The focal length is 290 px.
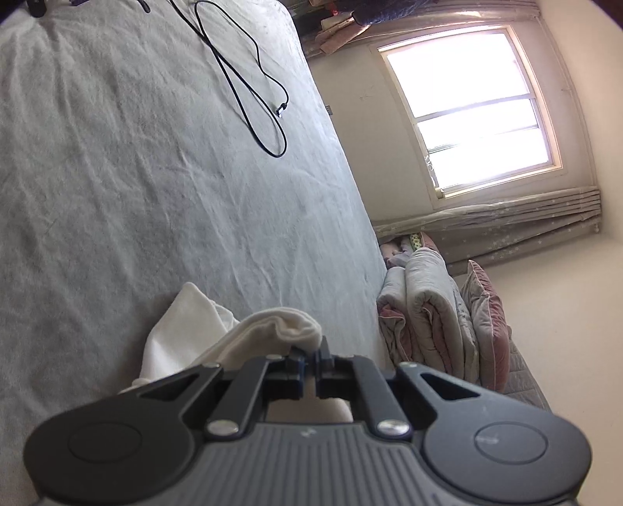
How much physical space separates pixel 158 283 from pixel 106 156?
10.9 cm

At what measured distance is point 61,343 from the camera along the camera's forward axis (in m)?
0.116

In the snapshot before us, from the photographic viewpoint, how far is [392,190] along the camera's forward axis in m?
2.187

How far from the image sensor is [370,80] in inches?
74.13

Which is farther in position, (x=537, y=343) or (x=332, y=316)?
(x=537, y=343)

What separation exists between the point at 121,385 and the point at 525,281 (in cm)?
238.5

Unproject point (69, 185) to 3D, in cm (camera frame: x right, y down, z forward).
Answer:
(-15.6, -5.8, 13.7)

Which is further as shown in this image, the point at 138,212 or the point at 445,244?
the point at 445,244

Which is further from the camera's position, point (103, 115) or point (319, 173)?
point (319, 173)

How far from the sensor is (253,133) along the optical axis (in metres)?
0.419

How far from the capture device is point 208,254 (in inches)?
10.44

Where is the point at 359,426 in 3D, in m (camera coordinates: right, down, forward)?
(0.012, 0.036, 0.061)

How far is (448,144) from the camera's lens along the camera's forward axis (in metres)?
2.052

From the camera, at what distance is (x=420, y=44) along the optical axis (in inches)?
67.41

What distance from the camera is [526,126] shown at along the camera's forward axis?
5.746ft

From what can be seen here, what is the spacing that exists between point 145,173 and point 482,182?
253.1 centimetres

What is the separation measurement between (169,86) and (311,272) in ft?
1.187
